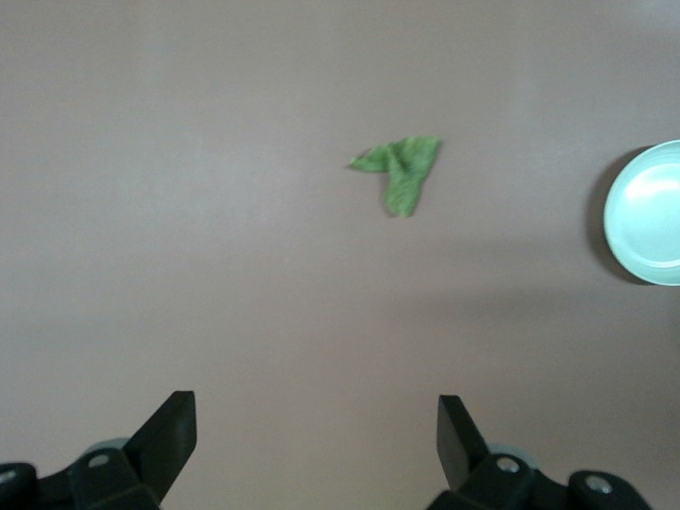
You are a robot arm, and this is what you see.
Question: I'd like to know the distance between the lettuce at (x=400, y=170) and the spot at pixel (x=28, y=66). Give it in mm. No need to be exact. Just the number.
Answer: 555

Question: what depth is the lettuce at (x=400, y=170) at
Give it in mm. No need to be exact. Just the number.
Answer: 570

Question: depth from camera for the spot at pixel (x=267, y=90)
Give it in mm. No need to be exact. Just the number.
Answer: 581

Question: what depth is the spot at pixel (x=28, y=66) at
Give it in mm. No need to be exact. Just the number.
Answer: 589

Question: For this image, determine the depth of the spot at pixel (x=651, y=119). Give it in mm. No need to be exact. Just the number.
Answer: 567

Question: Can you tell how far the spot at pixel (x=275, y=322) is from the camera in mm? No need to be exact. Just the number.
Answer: 618

